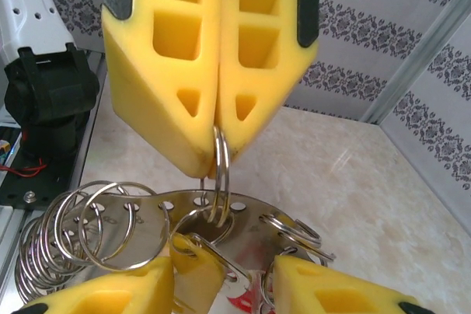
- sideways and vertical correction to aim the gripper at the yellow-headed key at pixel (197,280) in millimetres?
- 9 mm to the left; 12 mm down
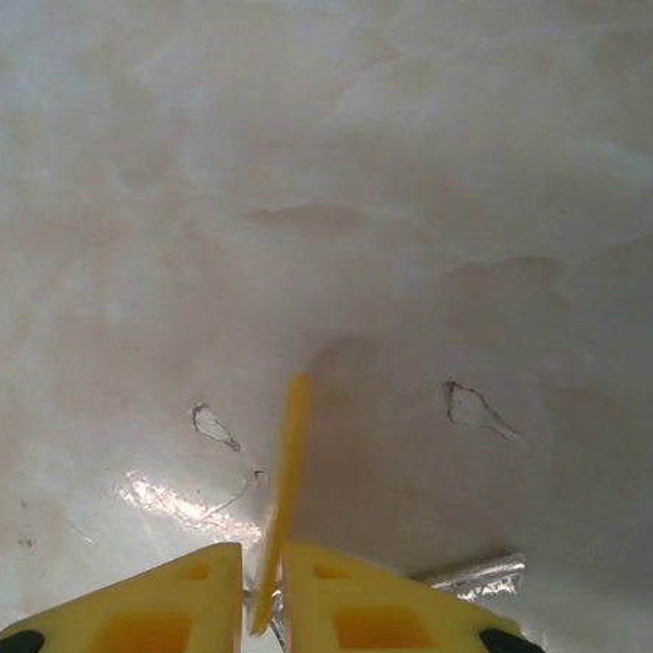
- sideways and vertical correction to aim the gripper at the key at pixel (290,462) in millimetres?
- 6 mm to the right; 1 mm up
